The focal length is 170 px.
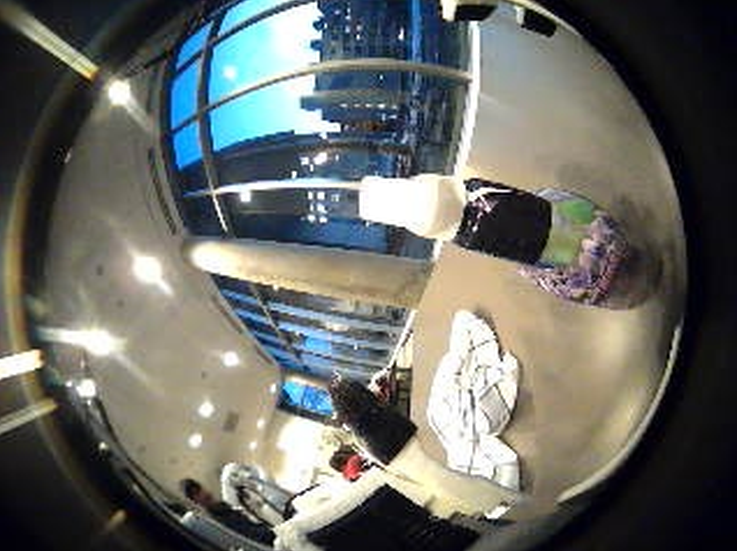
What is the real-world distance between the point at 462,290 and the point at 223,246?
2802 mm

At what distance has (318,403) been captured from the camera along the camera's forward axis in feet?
17.806

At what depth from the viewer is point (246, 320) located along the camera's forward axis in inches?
175.26

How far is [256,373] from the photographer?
4370mm

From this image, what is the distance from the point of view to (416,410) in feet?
2.098

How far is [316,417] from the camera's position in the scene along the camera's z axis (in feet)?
16.500

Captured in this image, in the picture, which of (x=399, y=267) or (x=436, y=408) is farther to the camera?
(x=399, y=267)

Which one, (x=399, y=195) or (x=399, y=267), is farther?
(x=399, y=267)

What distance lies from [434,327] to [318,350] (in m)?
4.870

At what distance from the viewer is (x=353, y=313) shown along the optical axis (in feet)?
12.049

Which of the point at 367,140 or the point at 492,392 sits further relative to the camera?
the point at 367,140

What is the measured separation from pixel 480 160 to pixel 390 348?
412.1cm

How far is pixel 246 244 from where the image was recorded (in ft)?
6.621

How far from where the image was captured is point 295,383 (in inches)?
231.18

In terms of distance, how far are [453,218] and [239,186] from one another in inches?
108.15

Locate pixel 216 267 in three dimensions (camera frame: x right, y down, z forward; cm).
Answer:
(-219.0, -10.7, 202.7)

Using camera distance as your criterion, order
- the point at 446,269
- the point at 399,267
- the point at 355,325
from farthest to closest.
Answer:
1. the point at 355,325
2. the point at 399,267
3. the point at 446,269

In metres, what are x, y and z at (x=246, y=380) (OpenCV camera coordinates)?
(-3.488, 3.060, 3.921)

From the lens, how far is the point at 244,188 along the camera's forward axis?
185.8 cm

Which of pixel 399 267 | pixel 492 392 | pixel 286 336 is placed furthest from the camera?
pixel 286 336

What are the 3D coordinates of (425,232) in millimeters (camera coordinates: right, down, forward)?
(29, -22, 85)

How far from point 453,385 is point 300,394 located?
24.235 ft

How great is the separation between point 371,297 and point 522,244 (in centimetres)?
185.0
